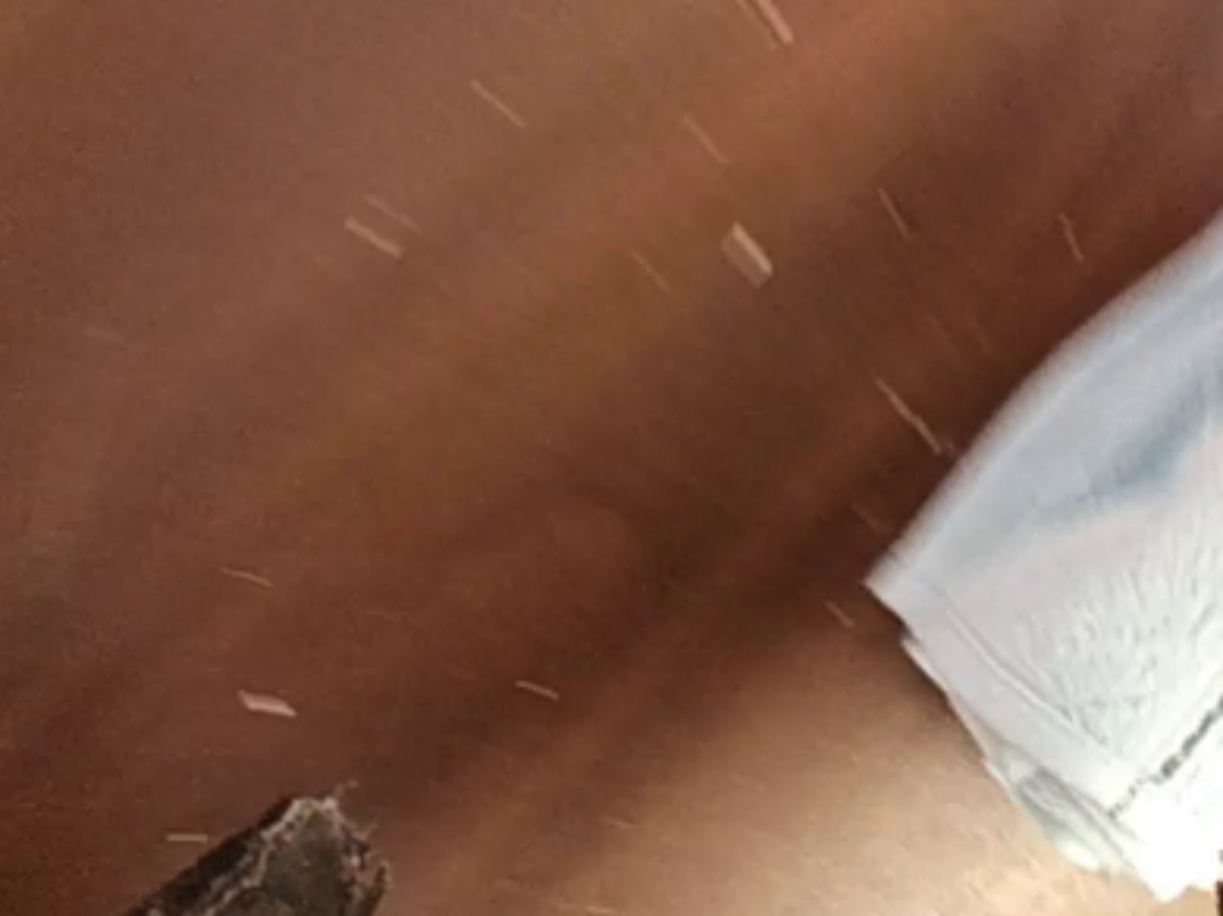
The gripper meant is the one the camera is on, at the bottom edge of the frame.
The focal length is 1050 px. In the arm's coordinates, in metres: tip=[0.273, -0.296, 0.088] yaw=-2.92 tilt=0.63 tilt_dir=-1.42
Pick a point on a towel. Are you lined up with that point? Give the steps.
Towel: pixel (1196, 553)
Spot straight below the gripper: (759, 736)
Error right in the picture ≈ 0.059 m
Error up in the picture ≈ 0.031 m
Picture right, in the arm's axes = (cos(yaw), sin(yaw)) = (cos(-2.92), sin(-2.92)) = (-0.976, -0.220)
Picture up, in the arm's axes = (-sin(yaw), cos(yaw)) = (0.220, -0.976)
Move = error right · picture right + error up · picture up = 0.059 · (-0.976, -0.220) + 0.031 · (0.220, -0.976) = (-0.051, -0.043) m
Goal = tip + move = (0.273, -0.296) + (-0.051, -0.043) = (0.222, -0.339) m
Length of the move = √((-0.051)² + (-0.043)²) = 0.067 m
Lined up (within 0.02 m)? 0.067 ≥ 0.02, so no
